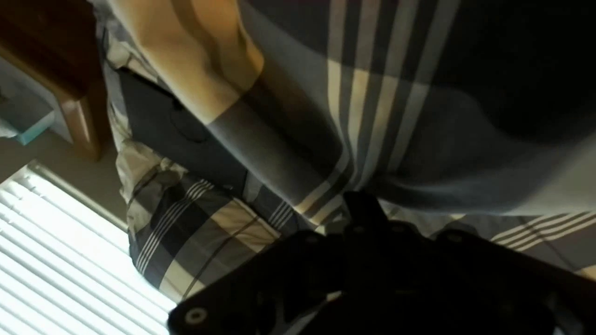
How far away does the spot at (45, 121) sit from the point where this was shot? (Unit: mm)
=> about 1373 millimeters
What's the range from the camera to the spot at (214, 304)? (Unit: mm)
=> about 89 millimeters
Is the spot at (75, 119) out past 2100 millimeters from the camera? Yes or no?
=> no
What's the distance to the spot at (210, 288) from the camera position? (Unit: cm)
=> about 9.5 centimeters
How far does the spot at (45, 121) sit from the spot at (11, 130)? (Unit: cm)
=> about 12.5 centimeters
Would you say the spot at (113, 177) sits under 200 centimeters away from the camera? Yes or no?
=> yes
